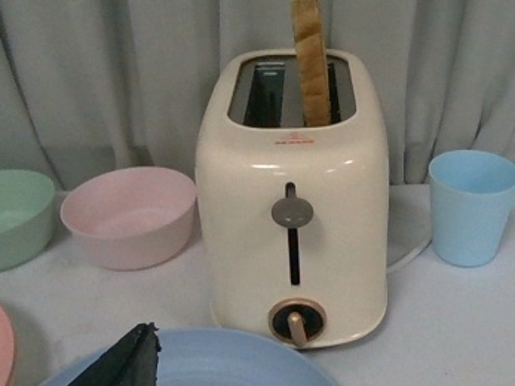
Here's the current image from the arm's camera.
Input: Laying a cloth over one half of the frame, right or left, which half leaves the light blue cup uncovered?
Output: left
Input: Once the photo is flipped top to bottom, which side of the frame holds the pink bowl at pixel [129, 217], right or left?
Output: left
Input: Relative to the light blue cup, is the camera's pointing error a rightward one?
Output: no
